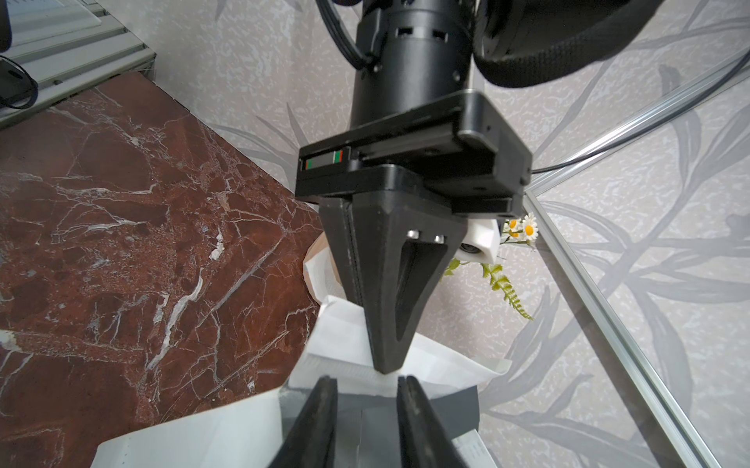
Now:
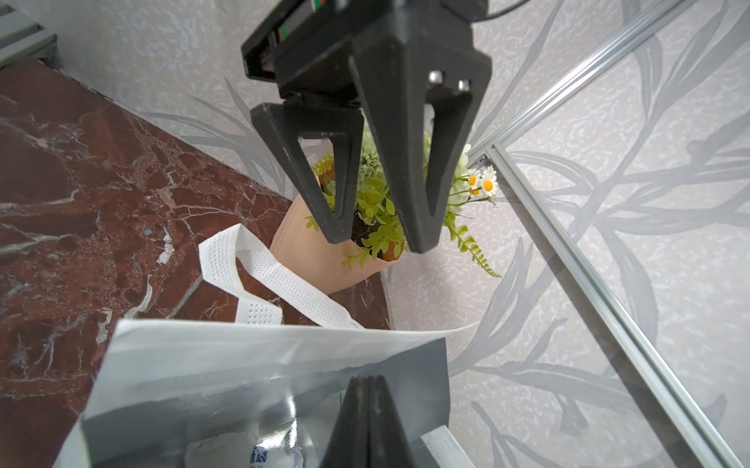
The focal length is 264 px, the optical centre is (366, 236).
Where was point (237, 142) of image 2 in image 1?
[285, 159]
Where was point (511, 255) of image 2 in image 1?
[536, 301]
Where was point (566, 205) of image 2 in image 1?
[597, 260]
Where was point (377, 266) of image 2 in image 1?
hidden
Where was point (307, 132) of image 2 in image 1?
moved
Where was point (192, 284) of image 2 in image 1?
[235, 283]
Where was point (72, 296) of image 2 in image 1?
[139, 276]
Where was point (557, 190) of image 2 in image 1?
[588, 243]
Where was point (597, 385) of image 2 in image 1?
[623, 451]
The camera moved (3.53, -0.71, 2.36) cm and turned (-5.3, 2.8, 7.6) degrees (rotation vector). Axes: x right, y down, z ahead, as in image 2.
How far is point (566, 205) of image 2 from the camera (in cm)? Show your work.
Match in image 1: (597, 260)
Lens distortion: small
Corrected for the turn = (597, 260) rotated by (5.3, -2.8, -7.6) degrees = (575, 206)
Parallax in x = 575 - 566 = 9 px, too small to triangulate
Depth by eye ≈ 49.1 cm
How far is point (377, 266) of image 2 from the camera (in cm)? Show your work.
Match in image 1: hidden, so can't triangulate
Depth by eye ≈ 40.6 cm
